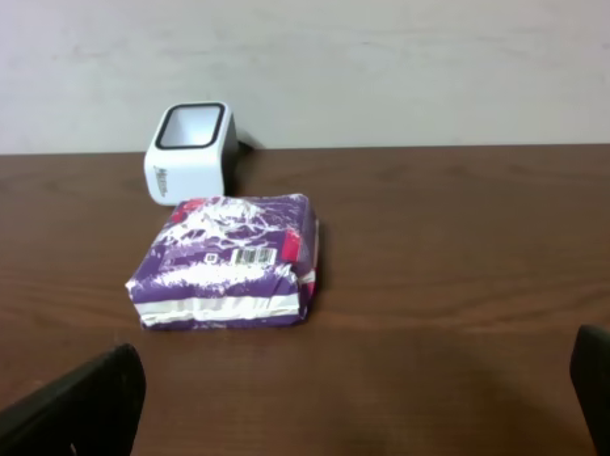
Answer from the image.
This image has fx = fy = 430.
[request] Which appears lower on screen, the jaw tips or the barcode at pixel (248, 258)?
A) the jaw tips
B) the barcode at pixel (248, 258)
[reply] A) the jaw tips
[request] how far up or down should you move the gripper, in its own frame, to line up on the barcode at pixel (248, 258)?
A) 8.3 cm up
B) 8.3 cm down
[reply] B) 8.3 cm down
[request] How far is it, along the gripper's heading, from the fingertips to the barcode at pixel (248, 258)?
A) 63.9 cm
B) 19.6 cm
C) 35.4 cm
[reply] B) 19.6 cm
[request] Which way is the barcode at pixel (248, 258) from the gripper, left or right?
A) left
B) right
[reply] A) left
